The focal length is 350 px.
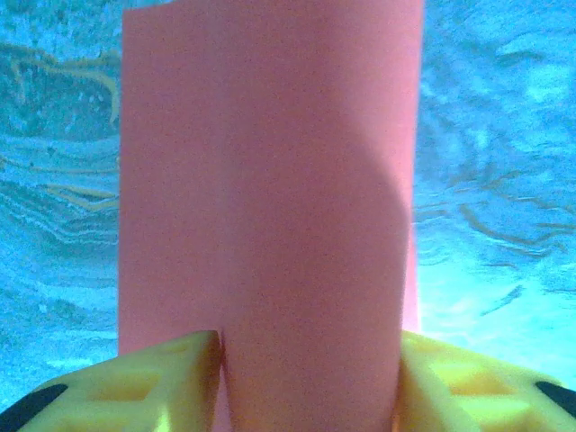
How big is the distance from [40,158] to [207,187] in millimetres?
50

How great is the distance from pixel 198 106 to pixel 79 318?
0.08 meters

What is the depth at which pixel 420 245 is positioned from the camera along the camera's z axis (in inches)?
5.51

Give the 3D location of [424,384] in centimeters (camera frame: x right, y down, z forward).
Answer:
(2.4, 3.0, 6.3)

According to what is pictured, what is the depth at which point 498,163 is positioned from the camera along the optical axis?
0.465ft

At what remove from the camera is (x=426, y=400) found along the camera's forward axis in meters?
0.06

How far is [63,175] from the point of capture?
10.8 centimetres

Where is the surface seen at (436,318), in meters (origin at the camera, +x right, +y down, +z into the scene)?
(0.061, 0.043, 0.147)

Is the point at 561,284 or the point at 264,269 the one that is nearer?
the point at 264,269

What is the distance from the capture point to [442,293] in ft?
0.48

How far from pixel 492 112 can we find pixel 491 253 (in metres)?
0.06

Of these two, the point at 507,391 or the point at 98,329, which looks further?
the point at 98,329

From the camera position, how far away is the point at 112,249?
0.11 m

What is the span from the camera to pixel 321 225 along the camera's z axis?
0.211ft

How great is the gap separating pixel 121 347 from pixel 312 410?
8.2cm

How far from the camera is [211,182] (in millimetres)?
115

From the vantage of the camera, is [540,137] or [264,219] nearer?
[264,219]

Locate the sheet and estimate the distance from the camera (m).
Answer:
[270, 180], 0.066 m
